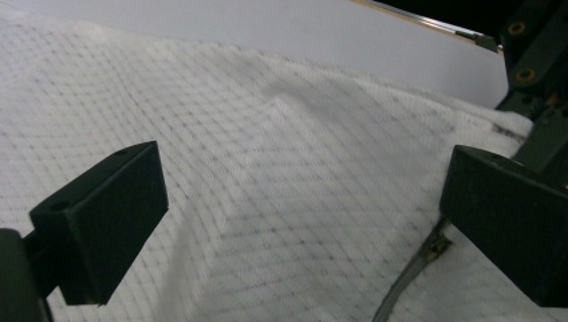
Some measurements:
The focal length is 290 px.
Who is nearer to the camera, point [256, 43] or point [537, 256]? Point [537, 256]
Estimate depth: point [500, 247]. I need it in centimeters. 6.9 centimetres
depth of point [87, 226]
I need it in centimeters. 5.6 centimetres
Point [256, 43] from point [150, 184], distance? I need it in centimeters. 17.8 centimetres
